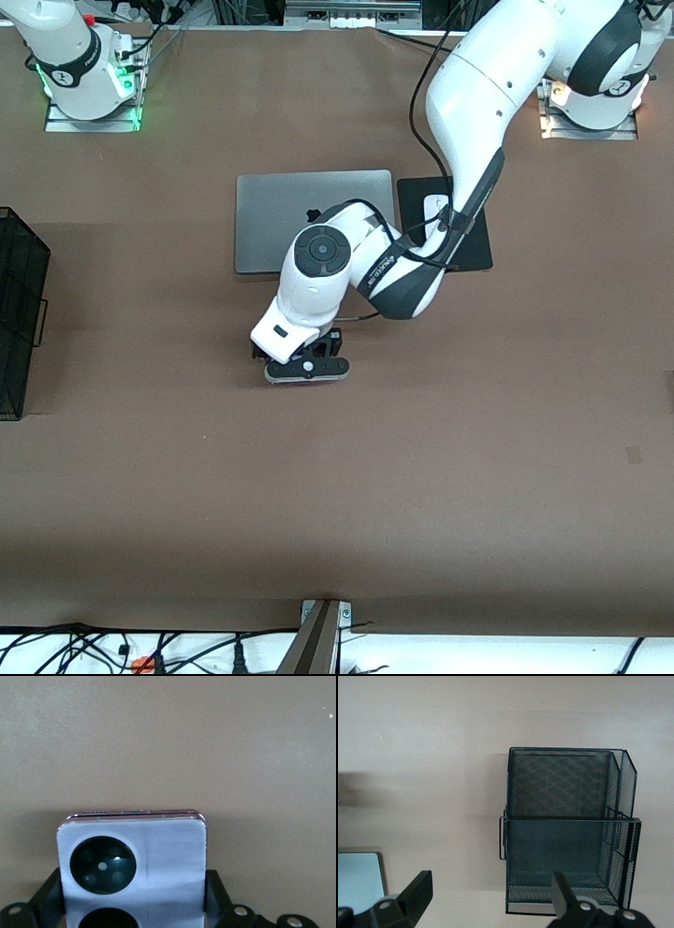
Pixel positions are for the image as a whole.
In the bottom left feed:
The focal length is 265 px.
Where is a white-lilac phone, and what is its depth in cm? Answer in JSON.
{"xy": [134, 873], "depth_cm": 13.2}
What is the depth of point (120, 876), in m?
0.131
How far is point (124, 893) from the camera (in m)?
0.134
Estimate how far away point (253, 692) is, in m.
0.194
